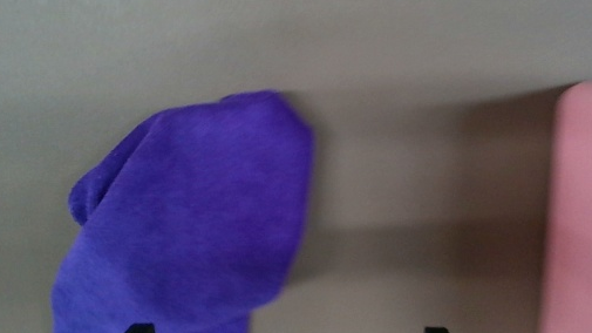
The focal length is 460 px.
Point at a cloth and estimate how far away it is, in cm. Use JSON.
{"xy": [189, 215], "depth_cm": 22.7}
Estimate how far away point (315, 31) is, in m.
0.229
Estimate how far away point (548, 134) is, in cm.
24.6
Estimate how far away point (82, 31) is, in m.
0.228
